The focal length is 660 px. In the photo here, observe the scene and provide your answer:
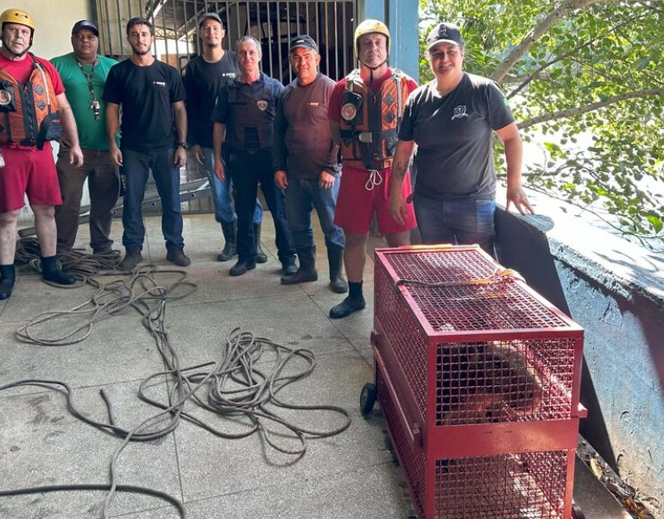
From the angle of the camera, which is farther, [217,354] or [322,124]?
[322,124]

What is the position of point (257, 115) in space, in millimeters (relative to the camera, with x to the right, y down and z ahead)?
(-572, -1115, 5071)

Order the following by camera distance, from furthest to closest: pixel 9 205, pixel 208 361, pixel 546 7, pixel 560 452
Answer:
1. pixel 546 7
2. pixel 9 205
3. pixel 208 361
4. pixel 560 452

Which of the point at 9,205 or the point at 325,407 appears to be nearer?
the point at 325,407

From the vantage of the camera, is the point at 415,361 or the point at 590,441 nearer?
the point at 415,361

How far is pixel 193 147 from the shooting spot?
5.62 metres

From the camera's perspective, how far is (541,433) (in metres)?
2.19

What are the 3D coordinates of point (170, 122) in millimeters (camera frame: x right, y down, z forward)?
(-1310, -1117, 5347)

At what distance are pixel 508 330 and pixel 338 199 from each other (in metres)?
2.35

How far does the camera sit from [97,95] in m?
5.35

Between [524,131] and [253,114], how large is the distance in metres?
6.77

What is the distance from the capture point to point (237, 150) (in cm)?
518

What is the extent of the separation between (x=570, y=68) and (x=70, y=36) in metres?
6.67

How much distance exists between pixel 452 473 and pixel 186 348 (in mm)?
2121

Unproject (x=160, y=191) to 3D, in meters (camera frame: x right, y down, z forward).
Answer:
(-1.44, -0.58, 5.57)

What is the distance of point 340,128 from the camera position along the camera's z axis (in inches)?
168

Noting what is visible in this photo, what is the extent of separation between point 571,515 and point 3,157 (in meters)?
4.18

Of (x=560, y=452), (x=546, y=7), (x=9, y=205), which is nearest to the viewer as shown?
(x=560, y=452)

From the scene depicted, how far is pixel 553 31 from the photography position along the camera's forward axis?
8971mm

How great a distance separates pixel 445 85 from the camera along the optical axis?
3.45m

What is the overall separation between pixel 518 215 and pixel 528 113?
25.6ft

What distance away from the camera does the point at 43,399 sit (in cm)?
338

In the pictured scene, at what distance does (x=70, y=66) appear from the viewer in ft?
17.4
